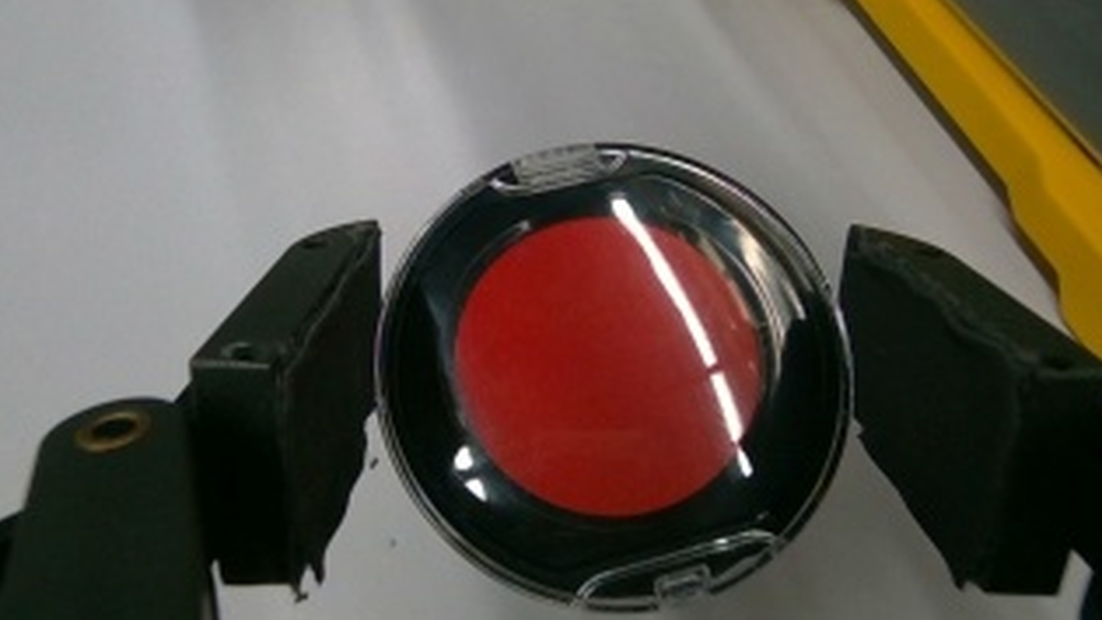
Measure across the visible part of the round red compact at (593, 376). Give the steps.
True size: about 5.1 cm
Opposite edges: (379, 376), (848, 376)
Apparent size = 848 - 379 = 469 px
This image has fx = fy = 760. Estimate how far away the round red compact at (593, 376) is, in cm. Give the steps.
Distance = focal length * true size / apparent size = 760 * 5.1 / 469 = 8.3 cm
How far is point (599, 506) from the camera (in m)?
0.077
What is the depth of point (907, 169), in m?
0.207
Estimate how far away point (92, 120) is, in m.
0.212
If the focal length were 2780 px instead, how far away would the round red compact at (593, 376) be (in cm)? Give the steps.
Distance = focal length * true size / apparent size = 2780 * 5.1 / 469 = 30.2 cm
